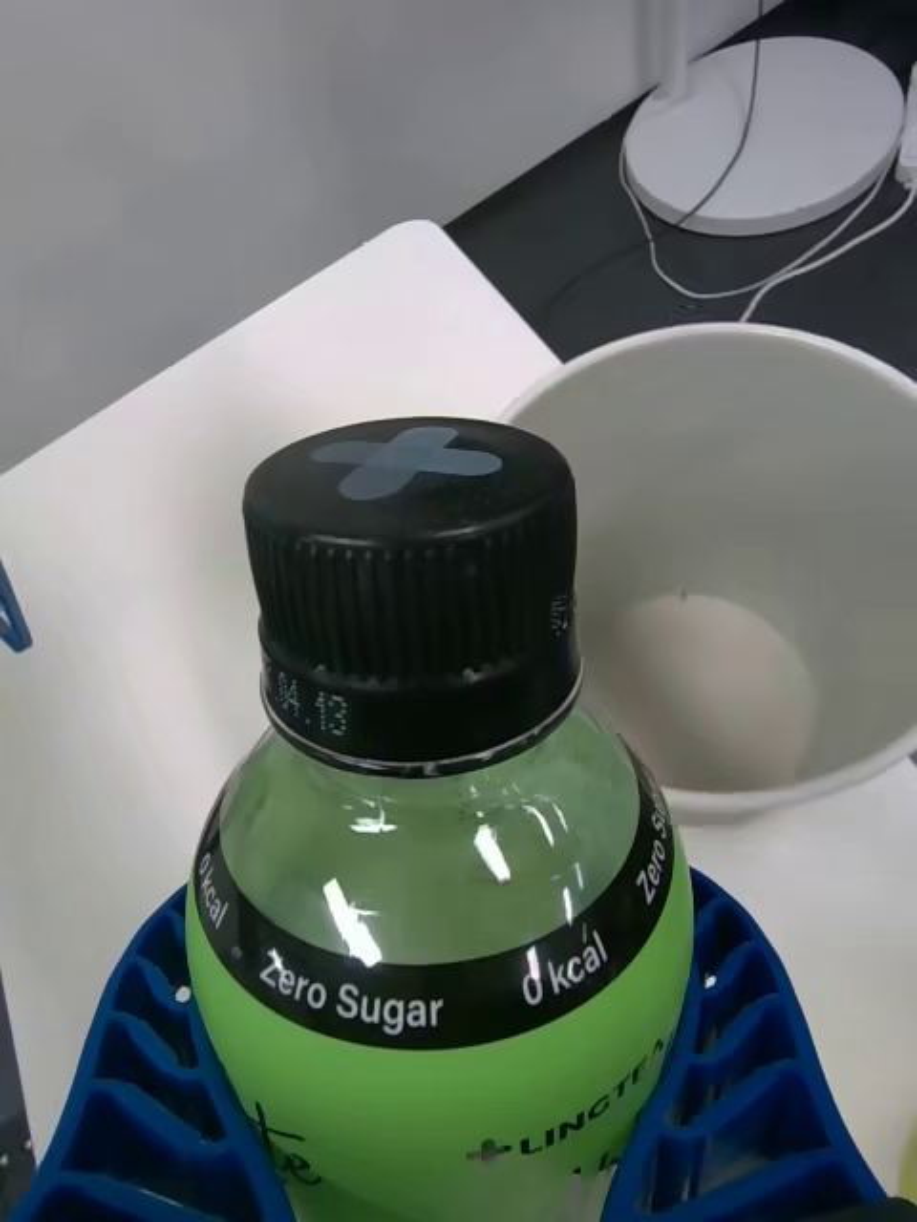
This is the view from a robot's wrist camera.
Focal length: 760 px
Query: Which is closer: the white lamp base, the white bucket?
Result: The white bucket.
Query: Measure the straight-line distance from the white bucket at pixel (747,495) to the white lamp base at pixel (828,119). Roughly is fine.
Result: ~167 centimeters.
